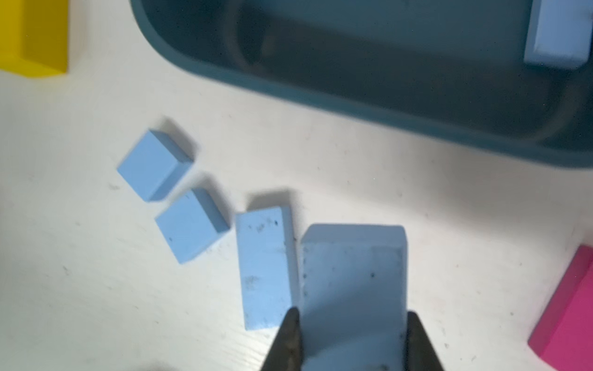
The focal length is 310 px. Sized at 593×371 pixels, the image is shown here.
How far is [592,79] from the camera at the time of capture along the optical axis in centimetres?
14.1

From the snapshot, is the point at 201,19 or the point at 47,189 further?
the point at 47,189

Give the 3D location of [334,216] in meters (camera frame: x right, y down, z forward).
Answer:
(0.024, 0.017, 0.190)

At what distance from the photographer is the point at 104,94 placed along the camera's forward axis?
0.768ft

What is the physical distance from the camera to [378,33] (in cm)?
18.0

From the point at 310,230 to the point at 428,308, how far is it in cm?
12.5

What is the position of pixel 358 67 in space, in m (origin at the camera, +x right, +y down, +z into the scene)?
(0.038, -0.067, 0.183)

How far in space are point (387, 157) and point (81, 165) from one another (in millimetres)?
200

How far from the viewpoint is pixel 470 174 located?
0.550 ft

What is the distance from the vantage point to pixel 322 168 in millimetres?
192

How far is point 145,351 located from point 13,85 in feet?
0.63

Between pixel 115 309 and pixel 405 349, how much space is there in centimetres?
20.3

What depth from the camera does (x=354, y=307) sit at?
0.266 feet

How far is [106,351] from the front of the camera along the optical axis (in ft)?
0.75

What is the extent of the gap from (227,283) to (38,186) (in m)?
0.14

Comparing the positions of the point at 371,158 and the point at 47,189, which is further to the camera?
the point at 47,189

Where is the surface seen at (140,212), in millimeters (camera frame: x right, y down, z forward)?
(-95, 14, 225)

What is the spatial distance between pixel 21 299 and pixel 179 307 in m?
0.11

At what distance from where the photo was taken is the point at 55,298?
240 mm

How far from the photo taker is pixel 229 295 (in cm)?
20.8

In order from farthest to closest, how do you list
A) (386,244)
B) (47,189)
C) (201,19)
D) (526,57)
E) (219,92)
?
1. (47,189)
2. (219,92)
3. (201,19)
4. (526,57)
5. (386,244)

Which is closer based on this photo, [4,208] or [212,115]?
[212,115]

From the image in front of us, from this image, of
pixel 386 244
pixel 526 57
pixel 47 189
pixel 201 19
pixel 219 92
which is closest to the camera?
pixel 386 244
